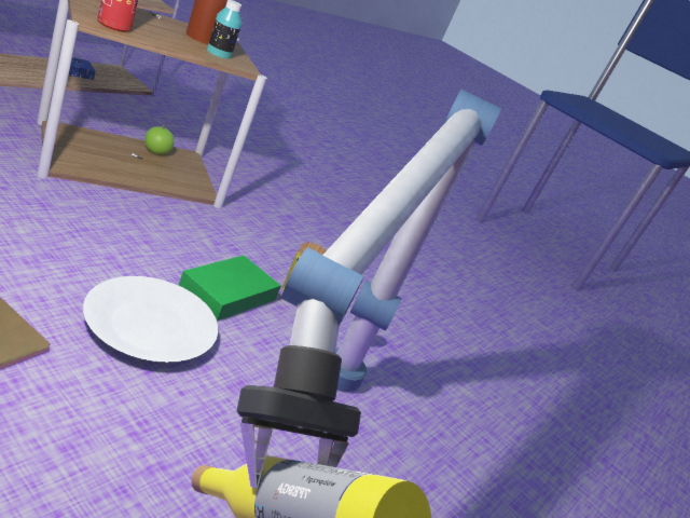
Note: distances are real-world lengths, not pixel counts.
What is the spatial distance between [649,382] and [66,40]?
154.0 cm

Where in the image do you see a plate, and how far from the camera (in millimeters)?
(150, 318), 1104 millimeters

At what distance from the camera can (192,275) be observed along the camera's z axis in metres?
1.197

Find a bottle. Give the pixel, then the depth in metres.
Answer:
(312,492), 0.568 metres

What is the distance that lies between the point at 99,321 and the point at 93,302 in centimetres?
3.9

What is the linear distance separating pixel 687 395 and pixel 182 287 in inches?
51.35

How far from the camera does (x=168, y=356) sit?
40.47 inches

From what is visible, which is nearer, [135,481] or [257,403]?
[257,403]

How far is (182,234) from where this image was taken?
4.517 feet

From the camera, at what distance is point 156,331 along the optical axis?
3.552 feet

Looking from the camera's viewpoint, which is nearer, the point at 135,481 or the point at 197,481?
the point at 197,481

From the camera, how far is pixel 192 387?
1.012 meters

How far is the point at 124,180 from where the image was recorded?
1446 mm

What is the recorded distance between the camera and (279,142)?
6.760 feet

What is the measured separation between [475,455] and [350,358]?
0.911 ft

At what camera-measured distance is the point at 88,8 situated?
132.4 cm

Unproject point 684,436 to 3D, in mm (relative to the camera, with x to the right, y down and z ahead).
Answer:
(773, 405, 1494)

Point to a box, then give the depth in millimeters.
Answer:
(230,286), 1215 millimeters

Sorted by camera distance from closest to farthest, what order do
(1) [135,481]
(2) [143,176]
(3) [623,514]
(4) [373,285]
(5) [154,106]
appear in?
(1) [135,481]
(4) [373,285]
(3) [623,514]
(2) [143,176]
(5) [154,106]

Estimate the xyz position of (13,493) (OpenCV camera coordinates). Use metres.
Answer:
(-0.383, 0.271, 0.757)
